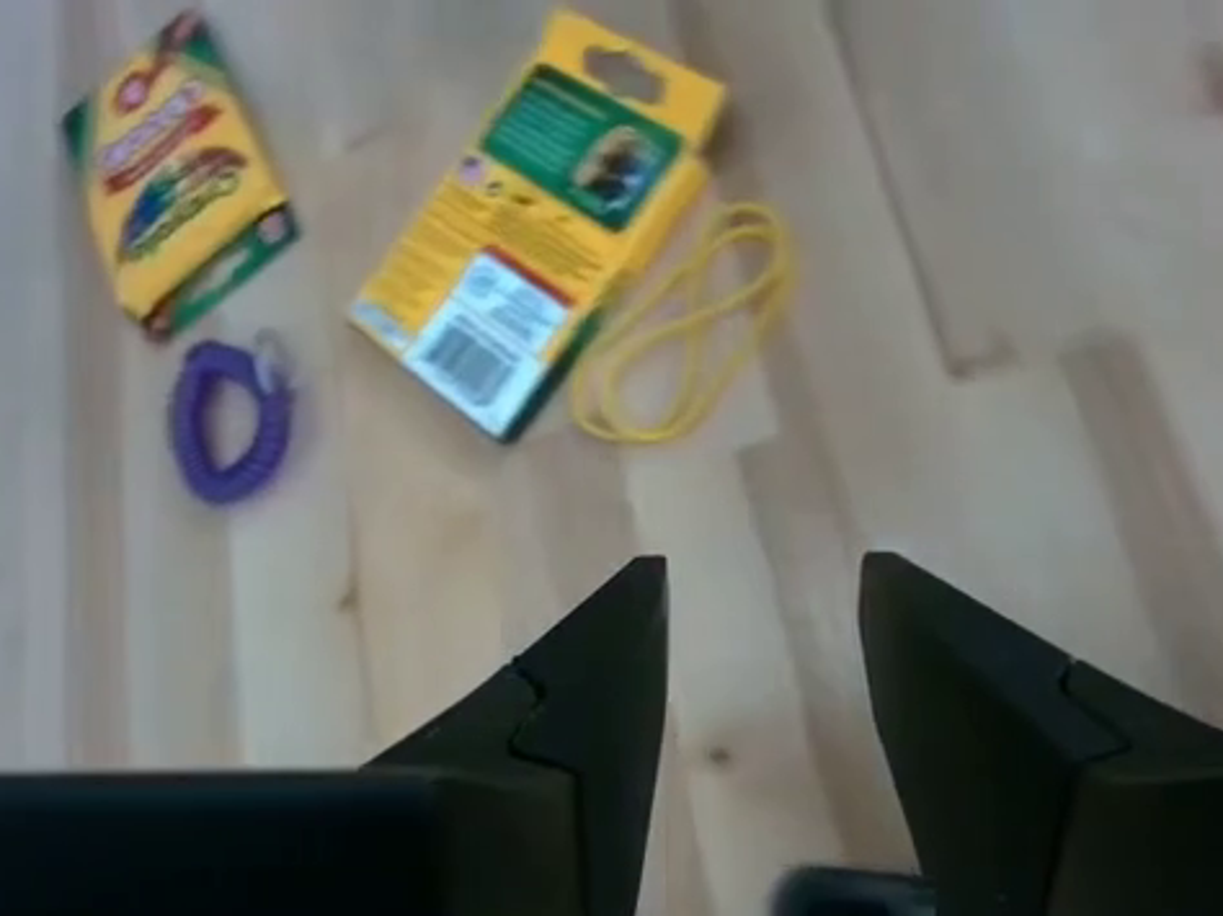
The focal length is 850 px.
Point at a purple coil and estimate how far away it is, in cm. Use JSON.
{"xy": [218, 362], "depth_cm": 26.5}
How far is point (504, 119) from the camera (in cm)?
25.2
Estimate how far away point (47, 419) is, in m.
0.301
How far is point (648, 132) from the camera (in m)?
0.236
